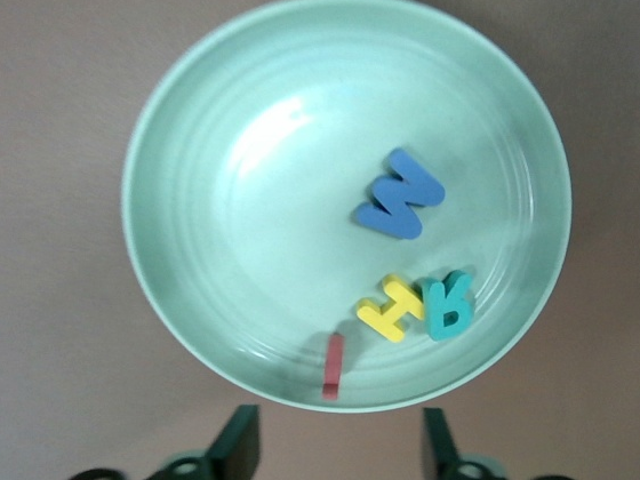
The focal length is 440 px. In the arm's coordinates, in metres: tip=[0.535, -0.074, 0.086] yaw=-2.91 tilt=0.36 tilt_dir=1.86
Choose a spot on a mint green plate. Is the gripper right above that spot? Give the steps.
Mint green plate: pixel (193, 134)
Spot straight below the gripper: (345, 317)
Offset right in the image ≈ -0.062 m
Offset up in the image ≈ 0.101 m
Image right, in the arm's axes = (cos(yaw), sin(yaw)) = (cos(-2.91), sin(-2.91)) = (-0.973, -0.230)
Image up, in the arm's axes = (-sin(yaw), cos(yaw)) = (0.230, -0.973)
Move = offset right * image right + offset up * image up = -0.062 * (-0.973, -0.230) + 0.101 * (0.230, -0.973) = (0.084, -0.084) m
Target = tip + move = (0.535, -0.074) + (0.084, -0.084) = (0.619, -0.158) m
Length of the move = sqrt(0.084^2 + (-0.084)^2) = 0.119 m
Lined up (within 0.02 m)? 0.119 >= 0.02, so no
